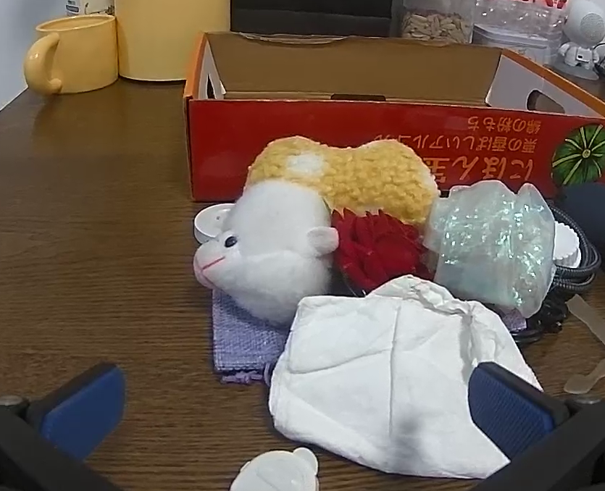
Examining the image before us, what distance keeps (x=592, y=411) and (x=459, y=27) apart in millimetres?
724

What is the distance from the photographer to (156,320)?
0.845 feet

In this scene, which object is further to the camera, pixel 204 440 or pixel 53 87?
pixel 53 87

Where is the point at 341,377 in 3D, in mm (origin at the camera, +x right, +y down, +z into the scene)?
(15, 51, 204)

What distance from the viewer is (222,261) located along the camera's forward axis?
23.2 cm

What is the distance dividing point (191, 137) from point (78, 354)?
15.4 centimetres

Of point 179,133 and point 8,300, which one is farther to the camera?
point 179,133

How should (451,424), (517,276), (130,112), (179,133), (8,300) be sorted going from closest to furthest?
(451,424) → (517,276) → (8,300) → (179,133) → (130,112)

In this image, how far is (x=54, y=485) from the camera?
0.217 feet

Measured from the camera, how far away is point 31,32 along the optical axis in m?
0.776

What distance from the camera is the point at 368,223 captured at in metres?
0.238

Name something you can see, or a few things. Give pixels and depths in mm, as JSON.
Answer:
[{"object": "white cloth pouch", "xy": [394, 380], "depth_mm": 202}, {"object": "open red cardboard box", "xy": [373, 119], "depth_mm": 332}, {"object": "iridescent bag", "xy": [493, 243], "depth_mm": 214}, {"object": "yellow mug", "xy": [77, 55], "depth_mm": 537}, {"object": "small white tag", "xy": [274, 484], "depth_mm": 173}, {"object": "red fabric flower", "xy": [373, 247], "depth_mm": 230}]

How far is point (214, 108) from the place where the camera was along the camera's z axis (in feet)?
1.037

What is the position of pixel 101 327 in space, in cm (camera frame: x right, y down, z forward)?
(-9.8, 4.0, 25.0)

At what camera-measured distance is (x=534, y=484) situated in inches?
2.68

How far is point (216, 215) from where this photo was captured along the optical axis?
32.4 cm

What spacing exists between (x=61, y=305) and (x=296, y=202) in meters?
0.133

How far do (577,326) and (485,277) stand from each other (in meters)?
0.090
